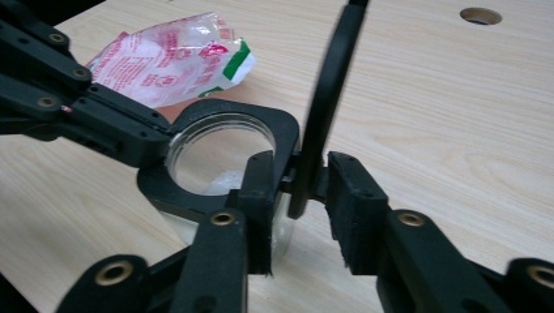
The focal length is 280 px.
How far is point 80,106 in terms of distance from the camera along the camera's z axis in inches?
4.57

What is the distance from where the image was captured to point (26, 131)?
4.58 inches

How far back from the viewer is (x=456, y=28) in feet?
1.18

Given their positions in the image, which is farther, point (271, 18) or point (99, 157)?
point (271, 18)

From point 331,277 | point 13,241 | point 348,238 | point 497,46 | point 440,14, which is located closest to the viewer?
point 348,238

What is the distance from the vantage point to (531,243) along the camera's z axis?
0.623 ft

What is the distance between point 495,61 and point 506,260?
235 millimetres

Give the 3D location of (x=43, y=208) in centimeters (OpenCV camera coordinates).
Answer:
(-19.2, 4.2, 23.3)

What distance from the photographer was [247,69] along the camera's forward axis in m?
0.23

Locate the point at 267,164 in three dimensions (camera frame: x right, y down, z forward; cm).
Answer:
(-0.3, 0.3, 9.3)

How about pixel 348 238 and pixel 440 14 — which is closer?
pixel 348 238

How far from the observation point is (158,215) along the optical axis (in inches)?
8.69

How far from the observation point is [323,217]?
0.692 feet

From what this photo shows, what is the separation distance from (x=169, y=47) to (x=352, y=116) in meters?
0.20

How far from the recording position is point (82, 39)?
0.40 meters

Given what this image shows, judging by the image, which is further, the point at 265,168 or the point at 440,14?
the point at 440,14

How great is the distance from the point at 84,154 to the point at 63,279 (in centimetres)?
11.8

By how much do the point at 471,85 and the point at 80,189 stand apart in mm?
386

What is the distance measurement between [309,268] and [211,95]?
0.20m

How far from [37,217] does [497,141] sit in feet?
1.28

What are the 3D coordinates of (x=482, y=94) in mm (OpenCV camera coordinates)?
(207, -63, 281)

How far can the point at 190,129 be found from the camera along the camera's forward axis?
15.6 cm

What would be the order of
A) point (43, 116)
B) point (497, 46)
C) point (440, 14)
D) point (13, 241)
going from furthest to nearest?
1. point (440, 14)
2. point (497, 46)
3. point (13, 241)
4. point (43, 116)
